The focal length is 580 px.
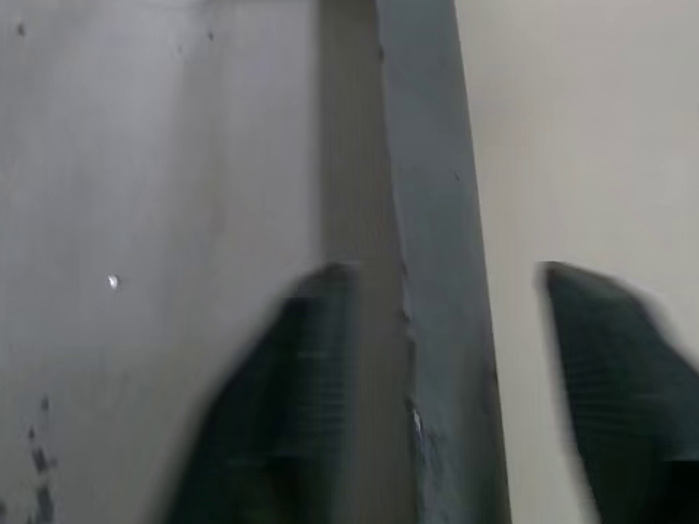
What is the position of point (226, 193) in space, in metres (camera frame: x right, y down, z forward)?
(-0.029, -0.017, 0.142)

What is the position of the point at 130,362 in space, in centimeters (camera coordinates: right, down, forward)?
(-4.8, 2.2, 13.3)

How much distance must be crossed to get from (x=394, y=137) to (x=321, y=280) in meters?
0.032

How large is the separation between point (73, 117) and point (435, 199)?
0.356ft

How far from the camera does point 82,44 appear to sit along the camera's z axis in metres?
0.160

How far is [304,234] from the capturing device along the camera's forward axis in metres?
0.134

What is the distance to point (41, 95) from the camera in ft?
0.501

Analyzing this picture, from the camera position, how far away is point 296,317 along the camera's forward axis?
0.092m

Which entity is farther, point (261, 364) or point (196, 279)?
point (196, 279)

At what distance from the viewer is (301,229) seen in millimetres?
135

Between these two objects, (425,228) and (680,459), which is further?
(425,228)

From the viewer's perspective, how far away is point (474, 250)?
99mm

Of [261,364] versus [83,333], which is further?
[83,333]

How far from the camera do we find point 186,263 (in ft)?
0.454

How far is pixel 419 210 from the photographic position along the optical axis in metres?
0.090

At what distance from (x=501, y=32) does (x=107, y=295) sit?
0.378 feet

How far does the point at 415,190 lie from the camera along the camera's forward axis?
0.092 metres

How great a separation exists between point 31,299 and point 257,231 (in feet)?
0.176

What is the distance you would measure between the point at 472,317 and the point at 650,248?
54mm

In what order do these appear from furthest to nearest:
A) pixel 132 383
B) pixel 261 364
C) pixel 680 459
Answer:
1. pixel 132 383
2. pixel 261 364
3. pixel 680 459

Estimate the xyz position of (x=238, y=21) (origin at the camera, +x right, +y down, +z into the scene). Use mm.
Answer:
(-30, -66, 156)

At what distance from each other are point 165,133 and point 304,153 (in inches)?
1.50

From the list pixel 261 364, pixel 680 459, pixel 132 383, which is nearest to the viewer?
pixel 680 459
